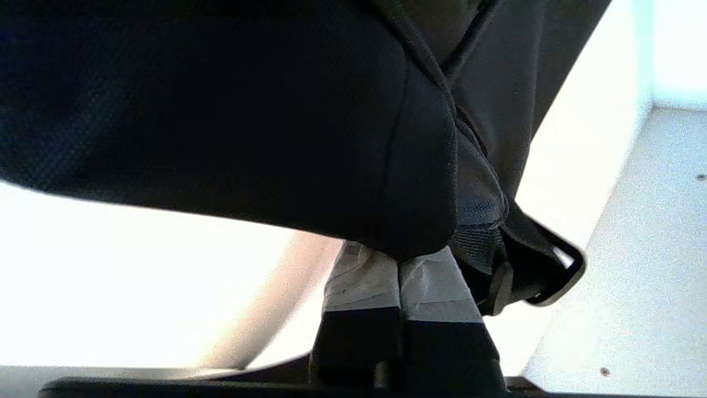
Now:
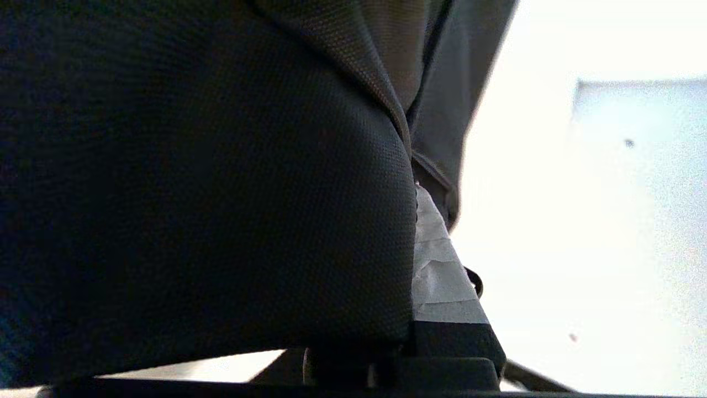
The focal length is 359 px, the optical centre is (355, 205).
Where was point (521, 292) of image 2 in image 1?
[554, 316]
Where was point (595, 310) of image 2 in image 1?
[633, 349]
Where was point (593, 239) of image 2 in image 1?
[643, 275]
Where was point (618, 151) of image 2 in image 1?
[689, 186]
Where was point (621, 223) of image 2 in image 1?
[679, 263]
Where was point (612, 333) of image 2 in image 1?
[649, 376]
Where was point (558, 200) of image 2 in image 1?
[610, 228]
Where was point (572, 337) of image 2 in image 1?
[604, 371]
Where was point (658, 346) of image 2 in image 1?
out of view
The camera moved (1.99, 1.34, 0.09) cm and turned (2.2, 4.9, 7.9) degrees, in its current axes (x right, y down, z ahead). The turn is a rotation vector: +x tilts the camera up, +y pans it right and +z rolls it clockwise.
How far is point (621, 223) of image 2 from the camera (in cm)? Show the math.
Same point in image 1: (679, 263)
Lens distortion: small
Without the rotation = (679, 263) rotated by (-2.2, -4.9, -7.9) degrees = (634, 232)
Shift in x = 634 - 621 = 13 px
Pixels from centre = 634 - 355 = 279 px
Depth = (focal length * move right - pixels from centre * move ahead) / shift = (359 * 1.99 - 279 * 0.09) / 13 = (714.41 - 25.11) / 13 = 689.3 / 13 = 53.0 cm
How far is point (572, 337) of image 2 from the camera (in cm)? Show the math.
Same point in image 1: (604, 371)
Lens distortion: small
Without the rotation = (604, 371) rotated by (-2.2, -4.9, -7.9) degrees = (585, 346)
Shift in x = 585 - 572 = 13 px
Pixels from centre = 585 - 355 = 230 px
Depth = (focal length * move right - pixels from centre * move ahead) / shift = (359 * 1.99 - 230 * 0.09) / 13 = (714.41 - 20.7) / 13 = 693.71 / 13 = 53.4 cm
